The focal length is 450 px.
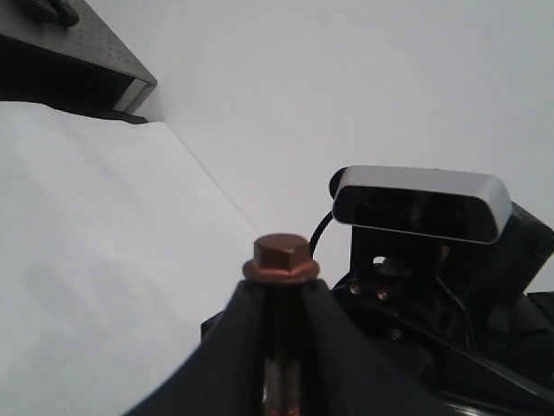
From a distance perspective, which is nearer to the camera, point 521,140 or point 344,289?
point 344,289

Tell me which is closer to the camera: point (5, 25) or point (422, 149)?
point (5, 25)

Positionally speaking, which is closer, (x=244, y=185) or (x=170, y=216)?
(x=170, y=216)

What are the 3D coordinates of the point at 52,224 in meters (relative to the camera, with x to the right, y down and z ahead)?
(-0.213, 0.015, 0.429)

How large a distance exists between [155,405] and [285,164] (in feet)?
2.345

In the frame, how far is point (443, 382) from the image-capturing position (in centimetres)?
18.6

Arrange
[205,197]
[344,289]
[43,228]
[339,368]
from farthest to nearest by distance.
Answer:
1. [205,197]
2. [43,228]
3. [344,289]
4. [339,368]

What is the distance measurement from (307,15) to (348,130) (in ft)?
0.653

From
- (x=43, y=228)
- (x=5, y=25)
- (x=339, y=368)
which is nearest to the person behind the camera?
(x=339, y=368)

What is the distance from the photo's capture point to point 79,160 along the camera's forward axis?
0.542 metres

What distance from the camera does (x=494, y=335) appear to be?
0.793 ft

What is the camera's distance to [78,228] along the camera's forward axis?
45.3 centimetres

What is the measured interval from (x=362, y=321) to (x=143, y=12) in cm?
79.7

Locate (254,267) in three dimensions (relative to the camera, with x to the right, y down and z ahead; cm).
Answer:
(-0.6, 1.5, 11.3)

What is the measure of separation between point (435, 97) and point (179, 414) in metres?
0.696

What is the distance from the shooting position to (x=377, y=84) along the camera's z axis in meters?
0.704

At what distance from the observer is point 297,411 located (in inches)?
4.55

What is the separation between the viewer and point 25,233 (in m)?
0.397

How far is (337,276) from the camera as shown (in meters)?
0.767

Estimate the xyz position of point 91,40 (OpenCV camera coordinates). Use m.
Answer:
(-0.298, -0.269, 0.715)

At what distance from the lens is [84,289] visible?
0.402m

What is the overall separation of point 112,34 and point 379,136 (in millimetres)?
525

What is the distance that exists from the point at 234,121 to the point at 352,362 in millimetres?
743
